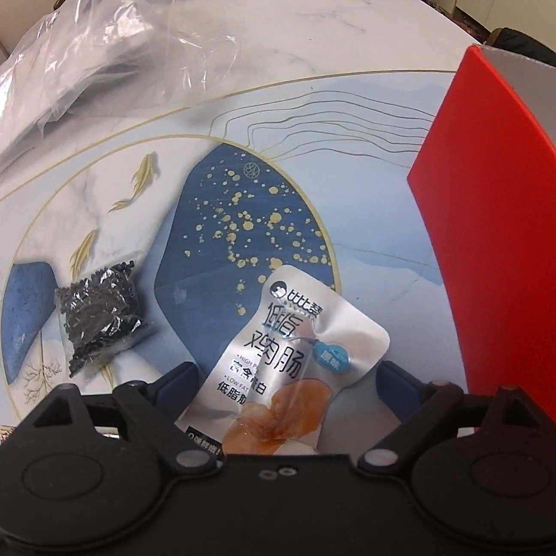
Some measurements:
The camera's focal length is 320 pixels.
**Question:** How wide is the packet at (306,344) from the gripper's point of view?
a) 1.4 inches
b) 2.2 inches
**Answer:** b

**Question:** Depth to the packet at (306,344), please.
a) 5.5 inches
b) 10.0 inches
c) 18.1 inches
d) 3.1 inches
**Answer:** a

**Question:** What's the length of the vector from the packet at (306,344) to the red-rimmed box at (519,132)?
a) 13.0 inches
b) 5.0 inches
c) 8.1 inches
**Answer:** b

